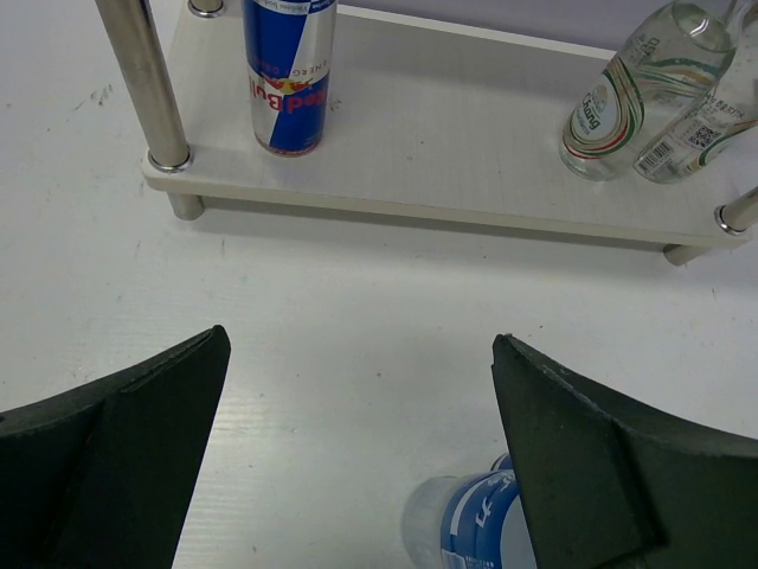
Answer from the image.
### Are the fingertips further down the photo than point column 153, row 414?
No.

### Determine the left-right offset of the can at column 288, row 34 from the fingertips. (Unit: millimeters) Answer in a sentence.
The side offset from the fingertips to the can at column 288, row 34 works out to 45 mm left.

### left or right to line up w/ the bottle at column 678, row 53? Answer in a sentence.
Relative to the gripper, the bottle at column 678, row 53 is on the right.

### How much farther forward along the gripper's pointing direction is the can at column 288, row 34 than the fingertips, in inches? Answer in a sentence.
The fingertips would draw even with the can at column 288, row 34 after a forward move of 7.2 in.

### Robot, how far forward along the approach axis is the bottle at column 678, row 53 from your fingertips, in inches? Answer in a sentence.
The gripper's remaining advance to be level with the bottle at column 678, row 53 is 8.5 in.

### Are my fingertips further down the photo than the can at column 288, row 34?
Yes.

